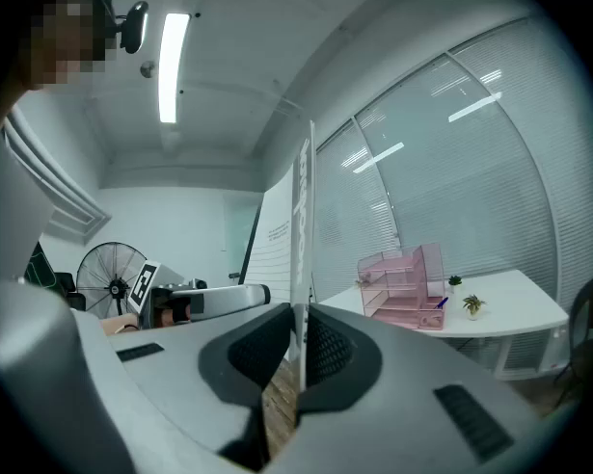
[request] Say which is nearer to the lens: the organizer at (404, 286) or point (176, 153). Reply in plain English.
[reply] Of the organizer at (404, 286) and point (176, 153), the lower depth value goes to the organizer at (404, 286).
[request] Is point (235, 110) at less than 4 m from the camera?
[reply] Yes.
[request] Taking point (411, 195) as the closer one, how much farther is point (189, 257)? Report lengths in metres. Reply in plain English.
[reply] The extra depth of point (189, 257) over point (411, 195) is 1.00 m.
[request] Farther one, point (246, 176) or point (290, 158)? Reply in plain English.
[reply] Looking at point (246, 176) and point (290, 158), the one further back is point (246, 176).
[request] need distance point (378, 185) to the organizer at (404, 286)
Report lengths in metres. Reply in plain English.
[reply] Between point (378, 185) and the organizer at (404, 286), the distance is 0.81 m.
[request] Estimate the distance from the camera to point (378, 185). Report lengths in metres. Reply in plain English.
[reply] By my estimate, point (378, 185) is 1.03 m from the camera.
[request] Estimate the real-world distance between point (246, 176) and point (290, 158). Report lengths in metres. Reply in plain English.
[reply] Taking depth into account, point (246, 176) and point (290, 158) are 1.04 m apart.
